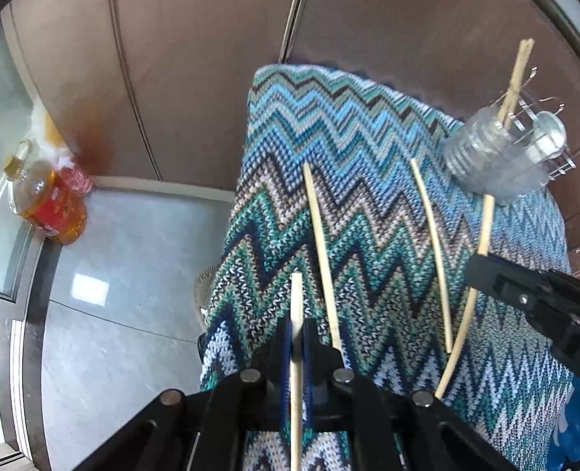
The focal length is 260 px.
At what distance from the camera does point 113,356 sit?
1.601ft

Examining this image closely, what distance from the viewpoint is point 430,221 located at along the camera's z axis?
8.48 inches

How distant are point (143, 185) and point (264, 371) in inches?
27.28

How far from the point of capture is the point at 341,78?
28.3 cm

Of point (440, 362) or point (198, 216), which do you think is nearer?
point (440, 362)

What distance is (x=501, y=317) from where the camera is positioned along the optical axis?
197mm

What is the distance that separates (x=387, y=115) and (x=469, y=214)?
151 millimetres

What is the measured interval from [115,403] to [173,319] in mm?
301

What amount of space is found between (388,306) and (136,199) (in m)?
0.73

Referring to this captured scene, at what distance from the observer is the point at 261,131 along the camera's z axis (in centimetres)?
20.8

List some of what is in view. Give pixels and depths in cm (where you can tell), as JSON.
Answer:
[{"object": "clear plastic jar", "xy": [498, 156]}, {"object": "zigzag knitted cloth", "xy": [343, 210], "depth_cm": 20.2}, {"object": "oil bottle", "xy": [45, 198]}, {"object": "wire rack", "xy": [517, 124]}, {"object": "red-and-white packet", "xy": [76, 178]}, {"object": "grey tiled floor", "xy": [133, 269], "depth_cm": 58.4}]

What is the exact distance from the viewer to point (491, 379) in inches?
6.65

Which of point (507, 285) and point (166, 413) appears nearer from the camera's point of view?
point (166, 413)

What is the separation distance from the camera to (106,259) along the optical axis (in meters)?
0.58

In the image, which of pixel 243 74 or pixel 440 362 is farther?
pixel 243 74

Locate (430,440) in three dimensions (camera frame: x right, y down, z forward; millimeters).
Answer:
(35, 50, 41)

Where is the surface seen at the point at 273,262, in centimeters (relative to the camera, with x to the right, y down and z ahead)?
(-1.1, 1.8, 17.2)

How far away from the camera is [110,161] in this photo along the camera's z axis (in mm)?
521
